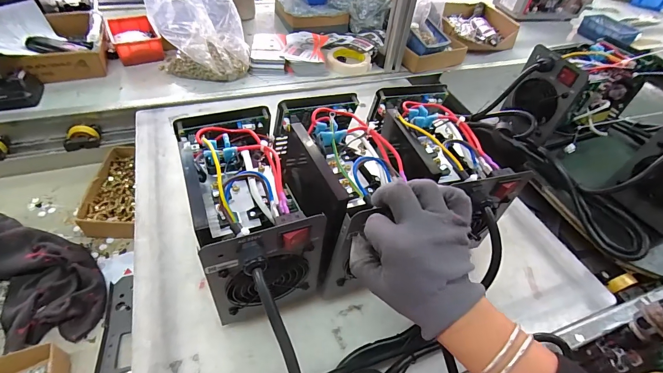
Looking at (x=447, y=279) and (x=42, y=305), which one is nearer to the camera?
(x=447, y=279)

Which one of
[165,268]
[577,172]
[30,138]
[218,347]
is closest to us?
[218,347]

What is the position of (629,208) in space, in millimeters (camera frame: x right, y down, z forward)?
(487, 36, 547)

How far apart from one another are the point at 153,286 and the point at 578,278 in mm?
577

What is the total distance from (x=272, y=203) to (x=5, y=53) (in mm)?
653

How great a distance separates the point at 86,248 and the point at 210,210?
0.323 m

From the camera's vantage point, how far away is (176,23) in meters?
0.699

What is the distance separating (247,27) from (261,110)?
0.648 m

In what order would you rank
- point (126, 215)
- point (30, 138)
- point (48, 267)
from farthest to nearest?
point (30, 138), point (126, 215), point (48, 267)

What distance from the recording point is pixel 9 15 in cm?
73.4

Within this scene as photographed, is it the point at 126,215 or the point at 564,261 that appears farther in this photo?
the point at 126,215

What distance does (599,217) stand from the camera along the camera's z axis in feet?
1.781

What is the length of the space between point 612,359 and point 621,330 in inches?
1.51

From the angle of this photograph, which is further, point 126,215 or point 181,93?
point 181,93

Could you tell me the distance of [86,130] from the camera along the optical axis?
624 mm

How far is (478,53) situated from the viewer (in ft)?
3.037

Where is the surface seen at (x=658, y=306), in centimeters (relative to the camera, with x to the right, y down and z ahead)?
(38.4, 14.1, 39.4)

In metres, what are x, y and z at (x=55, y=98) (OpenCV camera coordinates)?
(-0.531, -0.170, 0.644)

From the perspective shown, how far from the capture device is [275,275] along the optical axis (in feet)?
1.161

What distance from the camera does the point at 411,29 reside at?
82.0cm

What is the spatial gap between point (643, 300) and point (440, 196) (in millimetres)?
396

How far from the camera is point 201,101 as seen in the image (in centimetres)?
68.9

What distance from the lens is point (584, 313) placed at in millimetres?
441
